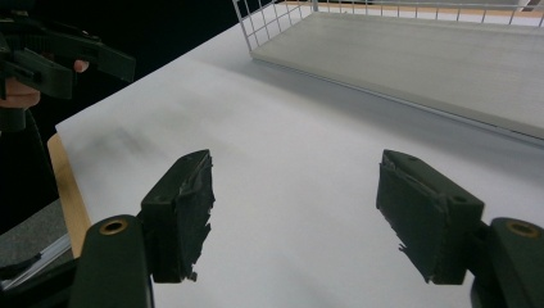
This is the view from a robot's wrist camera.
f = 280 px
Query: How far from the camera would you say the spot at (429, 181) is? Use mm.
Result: Depth: 74mm.
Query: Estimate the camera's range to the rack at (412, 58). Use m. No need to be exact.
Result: Approximately 0.31m.
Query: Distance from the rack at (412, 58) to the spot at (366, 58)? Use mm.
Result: Roughly 51mm.
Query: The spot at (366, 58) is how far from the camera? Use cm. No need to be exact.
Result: That's 33cm.
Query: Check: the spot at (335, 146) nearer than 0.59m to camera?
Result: Yes.
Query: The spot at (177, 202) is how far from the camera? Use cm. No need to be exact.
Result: The camera is 7cm from the spot at (177, 202).
